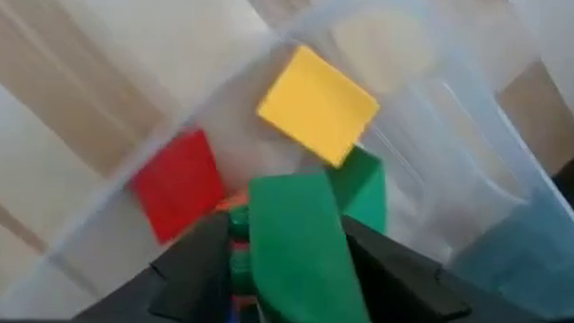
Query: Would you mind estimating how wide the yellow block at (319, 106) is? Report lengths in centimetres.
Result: 4.0 cm.
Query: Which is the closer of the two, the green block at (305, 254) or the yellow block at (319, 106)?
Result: The green block.
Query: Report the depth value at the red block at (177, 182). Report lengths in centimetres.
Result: 17.6 cm.
